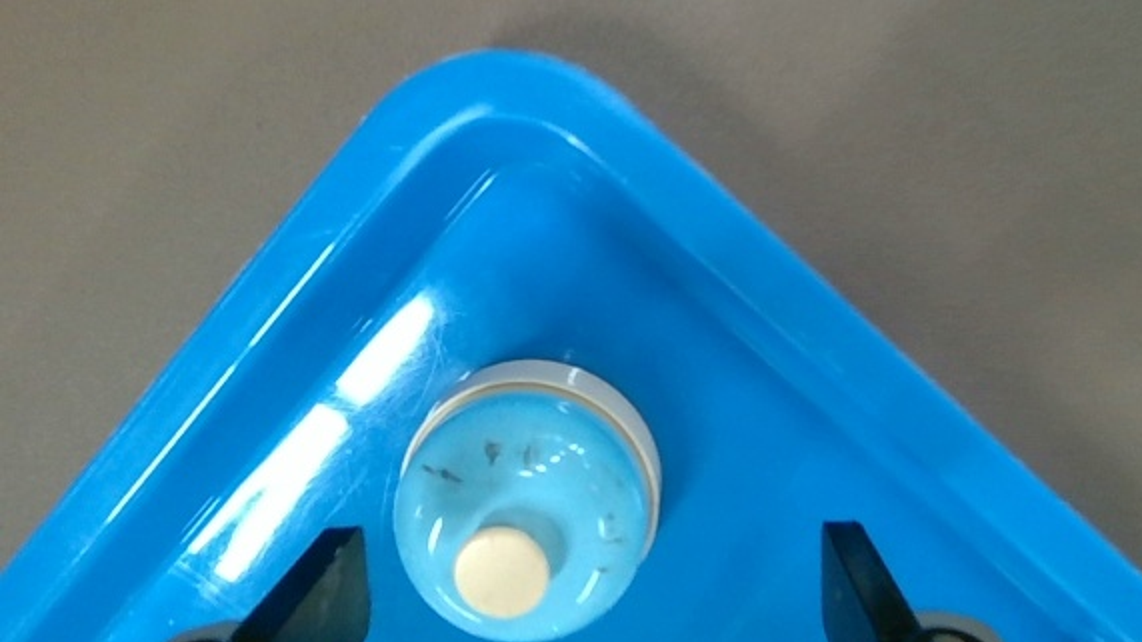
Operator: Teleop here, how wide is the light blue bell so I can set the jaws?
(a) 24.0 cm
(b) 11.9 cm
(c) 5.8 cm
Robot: c
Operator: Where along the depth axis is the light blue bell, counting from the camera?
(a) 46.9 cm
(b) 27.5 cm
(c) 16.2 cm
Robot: c
